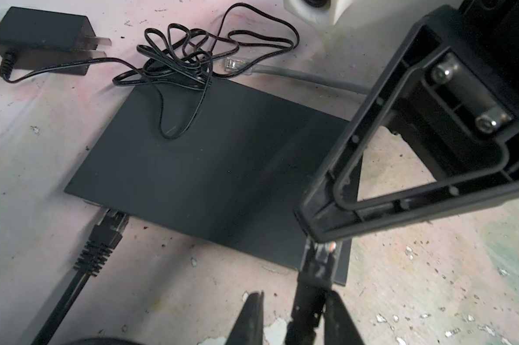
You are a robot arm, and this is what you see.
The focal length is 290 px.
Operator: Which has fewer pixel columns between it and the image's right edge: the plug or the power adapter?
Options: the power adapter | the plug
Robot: the plug
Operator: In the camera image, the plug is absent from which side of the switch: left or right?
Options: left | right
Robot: left
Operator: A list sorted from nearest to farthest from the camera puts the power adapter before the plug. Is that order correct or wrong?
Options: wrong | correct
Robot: wrong
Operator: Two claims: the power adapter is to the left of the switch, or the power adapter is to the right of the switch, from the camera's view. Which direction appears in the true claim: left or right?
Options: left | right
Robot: left
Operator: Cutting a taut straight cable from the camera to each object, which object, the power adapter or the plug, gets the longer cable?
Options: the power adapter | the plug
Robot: the power adapter
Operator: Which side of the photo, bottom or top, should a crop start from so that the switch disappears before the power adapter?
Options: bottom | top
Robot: bottom
